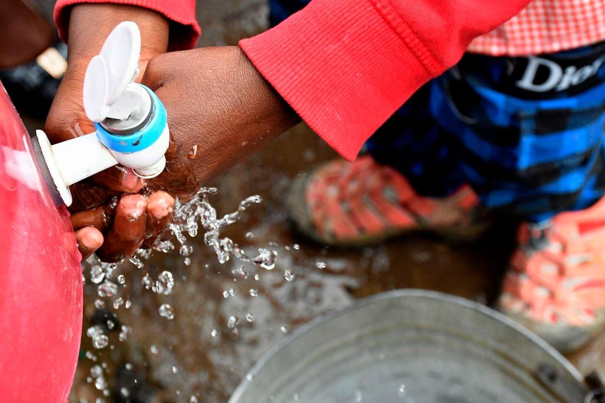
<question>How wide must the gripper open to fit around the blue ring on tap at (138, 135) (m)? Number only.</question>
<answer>0.027</answer>
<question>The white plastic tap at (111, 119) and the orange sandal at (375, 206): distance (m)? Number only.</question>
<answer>0.370</answer>
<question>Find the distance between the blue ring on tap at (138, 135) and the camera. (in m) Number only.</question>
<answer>0.358</answer>
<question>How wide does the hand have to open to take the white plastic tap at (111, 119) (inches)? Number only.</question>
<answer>1.5</answer>
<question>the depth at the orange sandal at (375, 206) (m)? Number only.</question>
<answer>0.692</answer>
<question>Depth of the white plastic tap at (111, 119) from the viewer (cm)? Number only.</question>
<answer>35.3</answer>
